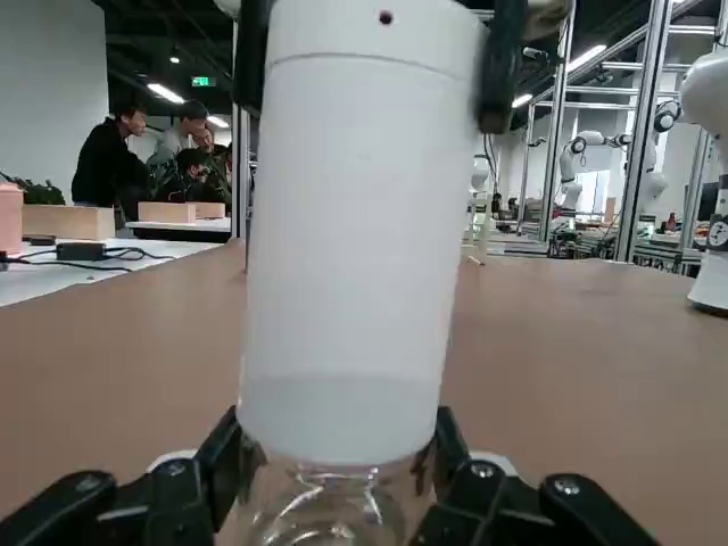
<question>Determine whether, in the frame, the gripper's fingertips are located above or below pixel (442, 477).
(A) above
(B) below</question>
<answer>A</answer>
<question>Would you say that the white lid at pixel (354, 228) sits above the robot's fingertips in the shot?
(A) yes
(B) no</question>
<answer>A</answer>
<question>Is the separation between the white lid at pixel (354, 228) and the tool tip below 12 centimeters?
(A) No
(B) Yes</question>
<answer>B</answer>
